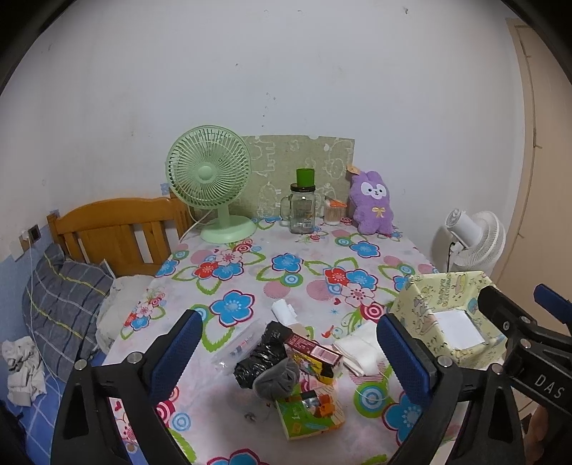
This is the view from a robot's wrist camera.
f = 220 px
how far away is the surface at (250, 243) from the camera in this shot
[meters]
0.596
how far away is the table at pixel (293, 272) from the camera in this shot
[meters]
0.483
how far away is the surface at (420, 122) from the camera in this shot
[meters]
0.600
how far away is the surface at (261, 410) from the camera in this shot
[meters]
0.221
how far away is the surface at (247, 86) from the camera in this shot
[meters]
0.542
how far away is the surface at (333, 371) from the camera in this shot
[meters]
0.223
